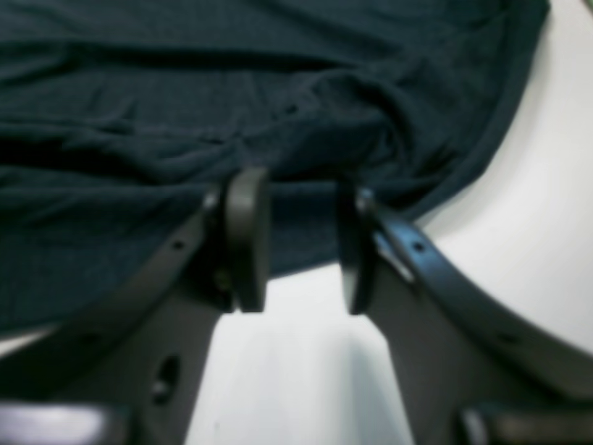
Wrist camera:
Question: Of pixel (x=522, y=136) and pixel (x=522, y=376), which is a longer way from the camera?
Answer: pixel (x=522, y=136)

Question: What's the camera's distance to pixel (x=479, y=204) (millimeters)? Number only.
Answer: 196

Question: For this image, determine the depth of pixel (x=275, y=256). Answer in millimeters. Number only.
Answer: 166

Question: I need to know if pixel (x=552, y=267) is closer than 74 millimeters to the camera. True or false?
Answer: False

